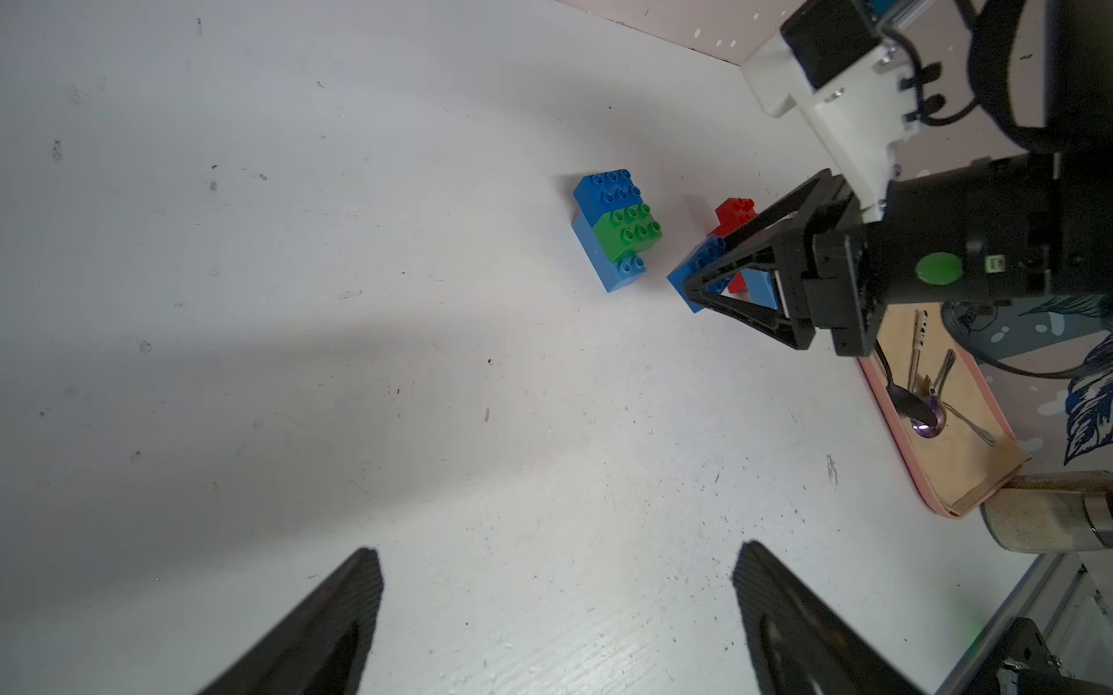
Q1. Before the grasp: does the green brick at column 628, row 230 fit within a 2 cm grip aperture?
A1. no

